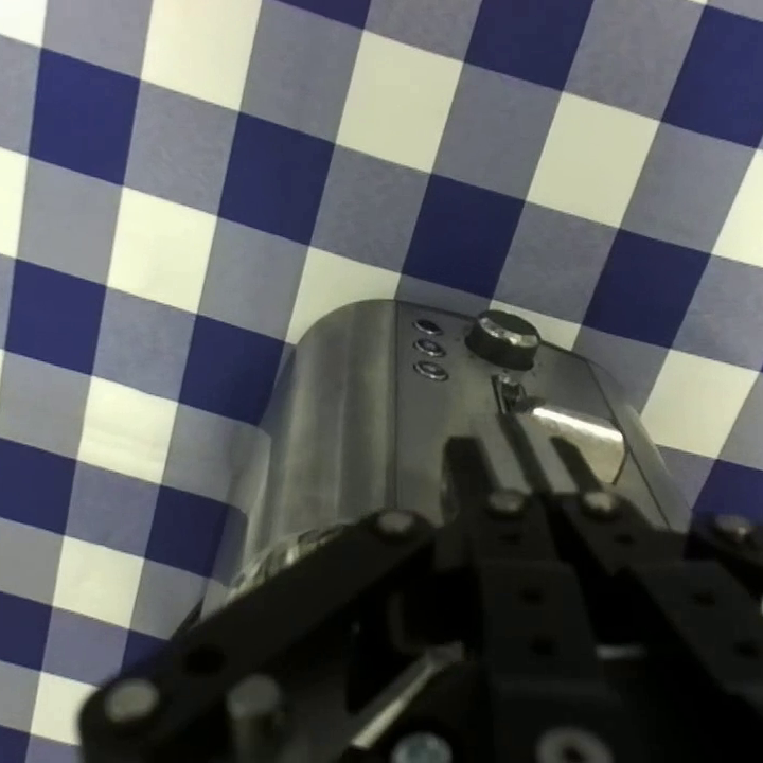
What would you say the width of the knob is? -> 2.4 cm
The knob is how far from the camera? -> 27.4 cm
